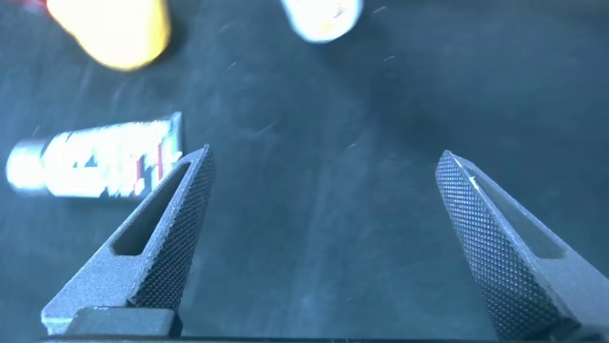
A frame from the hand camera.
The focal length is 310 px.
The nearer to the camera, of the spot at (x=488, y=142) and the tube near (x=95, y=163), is the spot at (x=488, y=142).
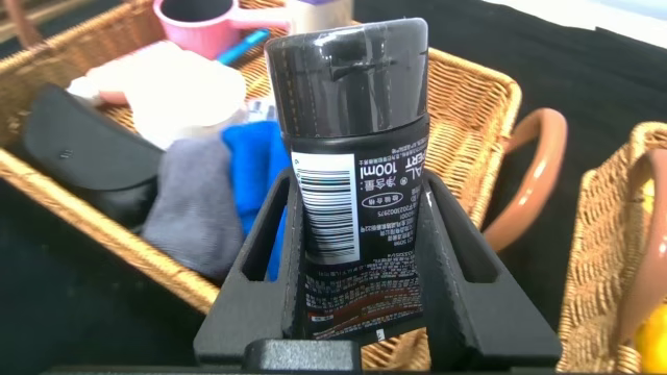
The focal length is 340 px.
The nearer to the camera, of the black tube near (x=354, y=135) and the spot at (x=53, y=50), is the black tube near (x=354, y=135).
